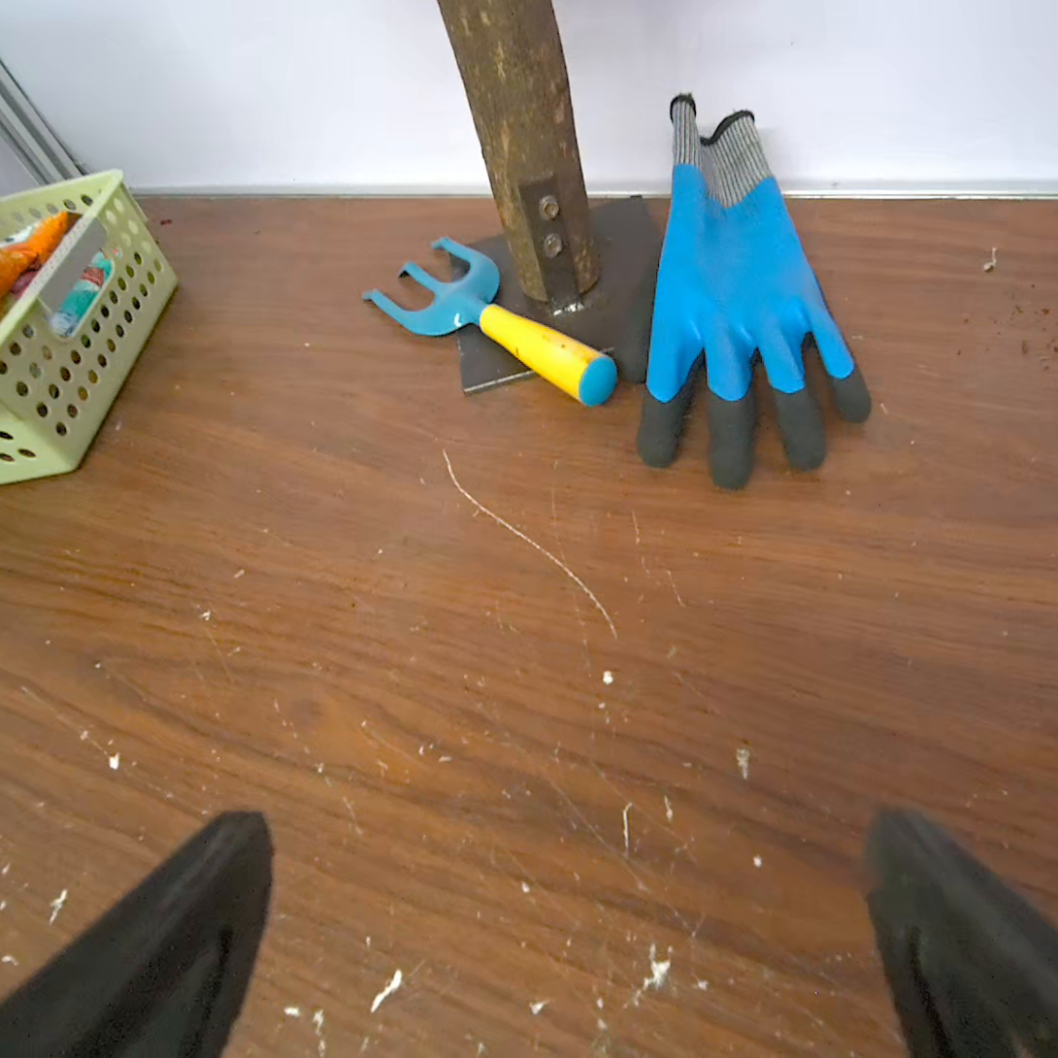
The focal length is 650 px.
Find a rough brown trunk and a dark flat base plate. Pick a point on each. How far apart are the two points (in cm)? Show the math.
Rough brown trunk: pixel (518, 74), depth ≈ 31.0 cm
Dark flat base plate: pixel (621, 245), depth ≈ 42.9 cm
Offset across the image ≈ 7.4 cm
Depth offset = 42.9 - 31.0 = 11.9 cm
Distance = sqrt(offset across the image^2 + depth offset^2) = sqrt(7.4^2 + 11.9^2) = 14.0 cm
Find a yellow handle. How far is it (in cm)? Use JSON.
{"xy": [494, 319], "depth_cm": 38.7}
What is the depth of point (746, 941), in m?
0.205
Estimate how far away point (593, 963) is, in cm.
21.1
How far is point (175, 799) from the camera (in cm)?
27.4
